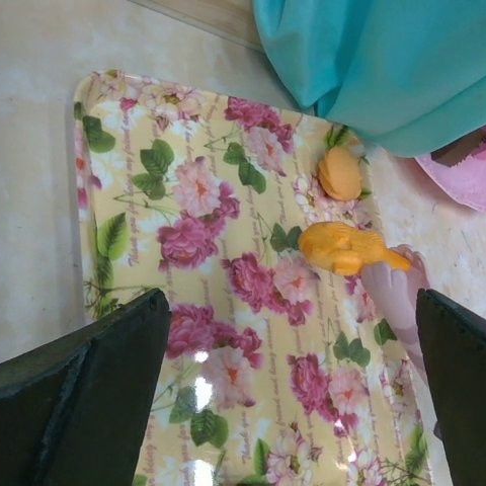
> Looking at the image, how far left or right of the fingertips is the teal cloth at x=411, y=70?
0.063 m to the right
> Check whether the floral tray at x=282, y=395 sits less than 0.31 m away from the jaw tips. Yes or no?
yes
> How far must you still advance to be level with the teal cloth at x=411, y=70?
0.136 m
